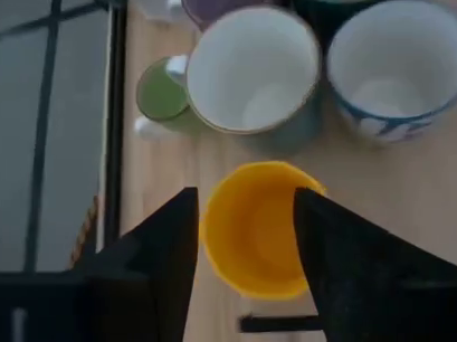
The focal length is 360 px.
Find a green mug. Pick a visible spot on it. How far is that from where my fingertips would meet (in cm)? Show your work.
Where the fingertips would meet: pixel (252, 207), depth ~ 11.0 cm
Green mug: pixel (168, 119), depth ~ 44.5 cm
Ahead = object depth - fingertip depth = 44.5 - 11.0 = 33.5 cm
Right of the fingertips ~ -7.3 cm
Down from the fingertips ~ -5.0 cm
Distance = sqrt(ahead**2 + right**2 + down**2) = sqrt(33.5**2 + (-7.3)**2 + (-5.0)**2) = 34.6 cm
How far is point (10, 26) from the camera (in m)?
2.143
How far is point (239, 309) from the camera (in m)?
0.446
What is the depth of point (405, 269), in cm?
6.0
